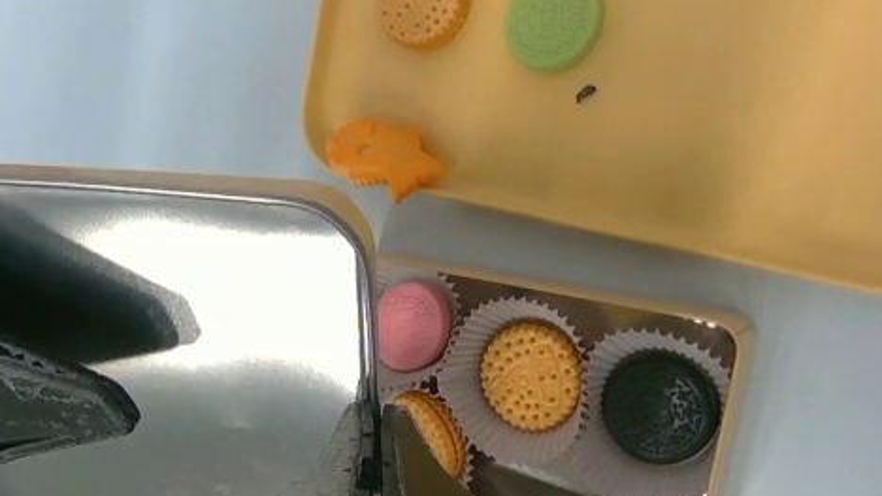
**With pixel x increasing to the right, is the black cookie's x-coordinate minus the image centre's x negative or positive?**
Positive.

**A robot computes the horizontal offset from the fish-shaped orange biscuit to the black cookie in image pixels, with x increasing rightward. Is that offset negative or positive?**
Positive.

**Which is nearer to bumping into the bottom border of the picture: the black cookie or the fish-shaped orange biscuit?**
The black cookie.

